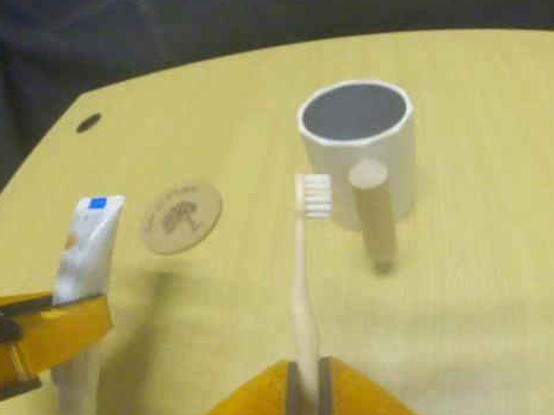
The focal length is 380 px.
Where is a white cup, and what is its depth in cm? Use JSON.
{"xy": [354, 112], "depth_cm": 32.5}
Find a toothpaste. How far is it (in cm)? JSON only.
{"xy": [82, 276], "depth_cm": 21.7}
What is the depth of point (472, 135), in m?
0.369
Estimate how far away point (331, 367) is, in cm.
13.7
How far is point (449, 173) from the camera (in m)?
0.346
